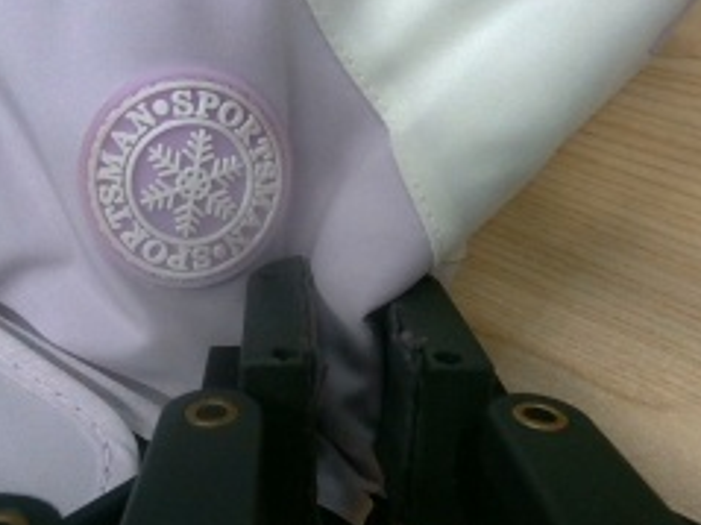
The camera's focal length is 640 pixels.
How far would I have to move to get from the surface at (388,409) to the round snowflake badge at (186,180) in a straight line? Report lengths in inches. Leave out the unit. Don't guess: give "None" if it isn't shown. 1.7
